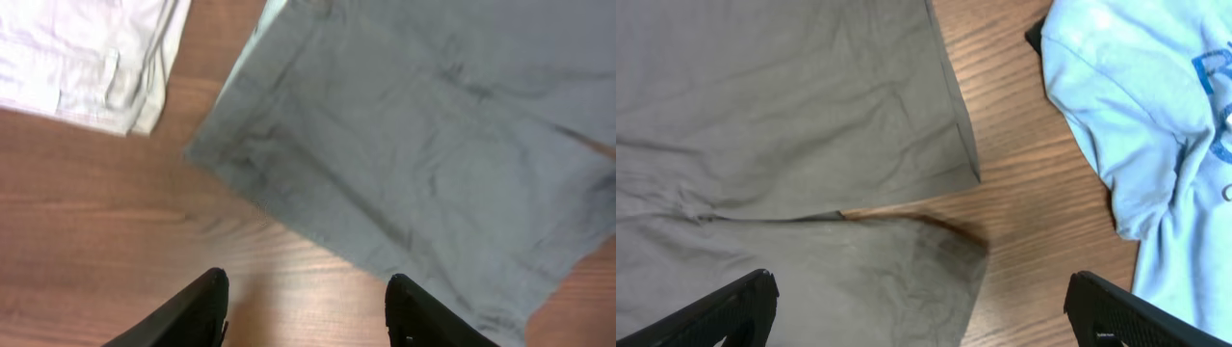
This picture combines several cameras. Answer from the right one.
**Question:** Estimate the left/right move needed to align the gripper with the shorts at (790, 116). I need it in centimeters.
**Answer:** 13.1 cm left

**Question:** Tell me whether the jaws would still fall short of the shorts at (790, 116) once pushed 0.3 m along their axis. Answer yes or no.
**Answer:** no

